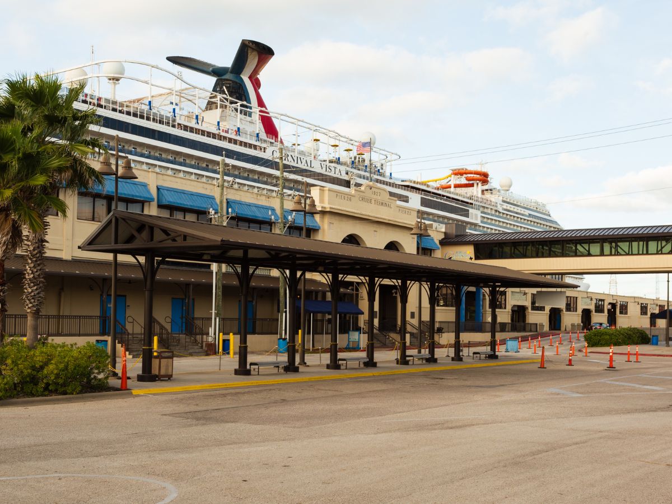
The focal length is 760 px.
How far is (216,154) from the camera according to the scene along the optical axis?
233 ft

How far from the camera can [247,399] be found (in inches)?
747

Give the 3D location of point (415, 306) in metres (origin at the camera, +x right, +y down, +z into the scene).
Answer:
(6.31, 4.36, 60.63)

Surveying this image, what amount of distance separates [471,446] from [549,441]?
5.38 feet

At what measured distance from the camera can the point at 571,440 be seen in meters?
13.3

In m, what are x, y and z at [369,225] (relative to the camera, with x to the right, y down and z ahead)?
(2.39, -1.87, 54.61)

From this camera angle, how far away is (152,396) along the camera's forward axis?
1932cm

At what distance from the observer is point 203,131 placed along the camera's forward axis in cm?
7186

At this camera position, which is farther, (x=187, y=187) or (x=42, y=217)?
(x=187, y=187)

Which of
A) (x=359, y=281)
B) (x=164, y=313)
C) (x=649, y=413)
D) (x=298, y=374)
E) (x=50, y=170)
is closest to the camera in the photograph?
(x=649, y=413)

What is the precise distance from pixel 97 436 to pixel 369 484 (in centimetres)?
548

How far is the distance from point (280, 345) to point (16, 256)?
13.8m

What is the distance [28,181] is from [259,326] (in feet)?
90.0

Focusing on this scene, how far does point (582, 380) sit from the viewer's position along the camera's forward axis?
1070 inches

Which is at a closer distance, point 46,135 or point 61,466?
point 61,466

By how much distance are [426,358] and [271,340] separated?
13027mm

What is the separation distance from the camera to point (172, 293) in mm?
42321

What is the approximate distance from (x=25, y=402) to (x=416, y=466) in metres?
10.2

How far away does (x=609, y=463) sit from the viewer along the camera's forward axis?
11055 mm

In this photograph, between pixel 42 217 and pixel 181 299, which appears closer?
pixel 42 217

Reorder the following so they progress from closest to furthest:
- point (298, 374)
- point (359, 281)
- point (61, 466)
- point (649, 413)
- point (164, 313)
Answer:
point (61, 466) < point (649, 413) < point (298, 374) < point (164, 313) < point (359, 281)

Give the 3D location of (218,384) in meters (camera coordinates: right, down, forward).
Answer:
(-3.42, 3.84, 21.98)

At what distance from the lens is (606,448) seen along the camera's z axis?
40.9ft
